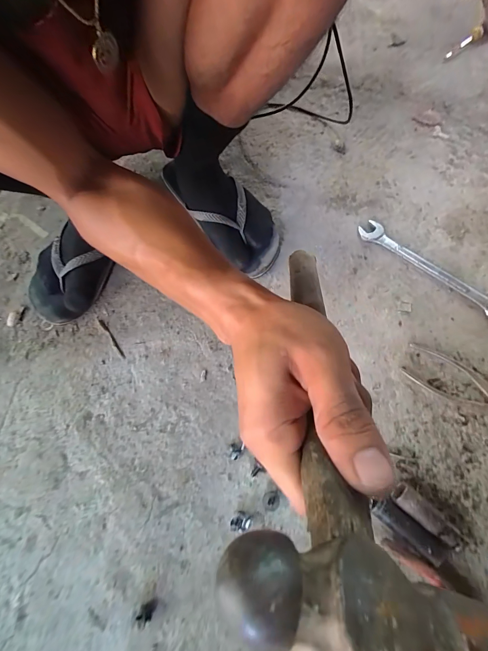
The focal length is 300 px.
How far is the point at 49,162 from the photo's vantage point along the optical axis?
0.753 feet

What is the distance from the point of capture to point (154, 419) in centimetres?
38.4

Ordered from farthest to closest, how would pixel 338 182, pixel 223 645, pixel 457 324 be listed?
pixel 338 182, pixel 457 324, pixel 223 645

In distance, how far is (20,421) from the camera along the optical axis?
383 millimetres

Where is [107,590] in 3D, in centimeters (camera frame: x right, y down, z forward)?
(-14.7, 28.5, 31.8)

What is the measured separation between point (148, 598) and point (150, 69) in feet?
1.80

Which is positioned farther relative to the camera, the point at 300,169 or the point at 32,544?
the point at 300,169

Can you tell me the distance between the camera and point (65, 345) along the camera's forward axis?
1.403 ft

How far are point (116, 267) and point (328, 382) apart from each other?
41.7cm

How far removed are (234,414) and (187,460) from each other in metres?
0.08

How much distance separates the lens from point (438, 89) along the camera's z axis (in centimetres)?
59.0

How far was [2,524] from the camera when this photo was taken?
344 mm

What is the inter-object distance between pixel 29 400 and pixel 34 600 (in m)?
0.22

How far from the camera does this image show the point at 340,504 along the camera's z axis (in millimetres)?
110

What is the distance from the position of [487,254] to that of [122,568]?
63.7 cm

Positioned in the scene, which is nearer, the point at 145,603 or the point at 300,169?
the point at 145,603

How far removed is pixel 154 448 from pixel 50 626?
19.5 centimetres

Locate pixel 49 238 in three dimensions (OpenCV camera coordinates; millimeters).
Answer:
(-319, -143, 485)

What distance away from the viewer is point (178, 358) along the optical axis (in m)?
0.41

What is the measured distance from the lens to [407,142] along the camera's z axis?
21.12 inches

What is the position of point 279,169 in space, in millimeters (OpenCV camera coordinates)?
(63, -275, 524)

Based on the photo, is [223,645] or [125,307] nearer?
[223,645]

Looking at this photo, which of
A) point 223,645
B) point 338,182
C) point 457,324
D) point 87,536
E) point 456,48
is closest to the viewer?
point 223,645
